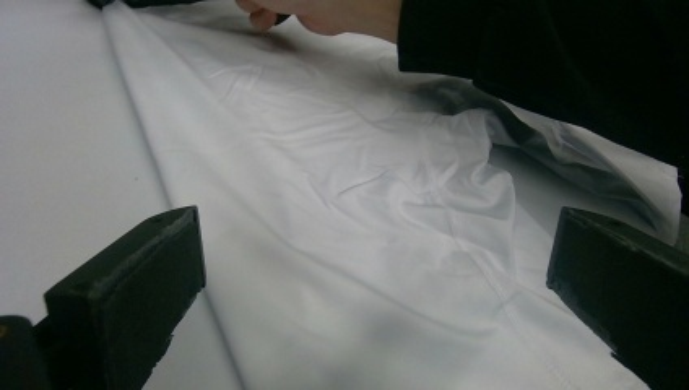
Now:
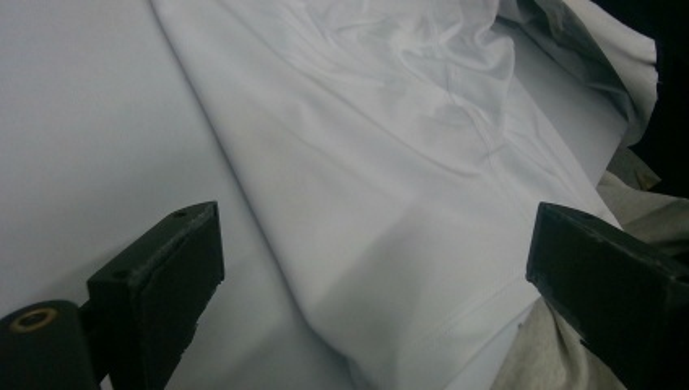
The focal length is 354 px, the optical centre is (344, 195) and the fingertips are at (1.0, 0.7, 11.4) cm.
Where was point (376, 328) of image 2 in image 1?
out of view
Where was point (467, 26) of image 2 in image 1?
[463, 166]
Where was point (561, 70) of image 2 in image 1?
[569, 186]
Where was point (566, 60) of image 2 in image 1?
[571, 176]
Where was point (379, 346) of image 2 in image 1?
out of view
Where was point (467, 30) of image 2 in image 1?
[463, 170]
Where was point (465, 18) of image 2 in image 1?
[460, 157]
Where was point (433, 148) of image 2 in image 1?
[443, 309]
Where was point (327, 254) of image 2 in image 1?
out of view
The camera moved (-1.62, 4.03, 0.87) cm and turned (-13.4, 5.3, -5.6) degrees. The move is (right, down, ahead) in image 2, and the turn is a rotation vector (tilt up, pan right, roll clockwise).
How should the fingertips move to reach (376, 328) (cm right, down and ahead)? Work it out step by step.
Match in image 1: out of view, so can't triangulate
Estimated depth: about 12.2 cm
Right of the camera = (x - centre x) * depth / focal length = (376 - 344) * 12.2 / 354 = 1.1 cm
Down from the camera = (y - centre y) * depth / focal length = (328 - 195) * 12.2 / 354 = 4.6 cm
From the fingertips = (right, down, depth) - fingertips = (1.1, 4.6, 12.2) - (1.0, 0.7, 11.4) = (0.1, 3.9, 0.8) cm
Would the fingertips close on that exact spot? no
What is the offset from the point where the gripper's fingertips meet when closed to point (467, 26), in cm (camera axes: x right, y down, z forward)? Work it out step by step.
Match in image 1: (463, 166)
Lens distortion: small
Corrected for the turn = (463, 166) rotated by (13.4, -5.3, 5.6) degrees = (438, 92)
Shift in y = 92 - 26 = 66 px
Pixels from centre = 92 - 195 = -103 px
Depth = (focal length * move down - pixels from centre * move ahead) / shift = (354 * 4.03 - (-103) * 0.87) / 66 = (1426.62 - (-89.61)) / 66 = 1516.23 / 66 = 23.0 cm
Right of the camera = (x - centre x) * depth / focal length = (467 - 344) * 23.0 / 354 = 8.0 cm
Down from the camera = (y - centre y) * depth / focal length = (26 - 195) * 23.0 / 354 = -11.0 cm
From the fingertips = (right, down, depth) - fingertips = (8.0, -11.0, 23.0) - (1.0, 0.7, 11.4) = (7.0, -11.7, 11.6) cm
Would the fingertips close on that exact spot? no
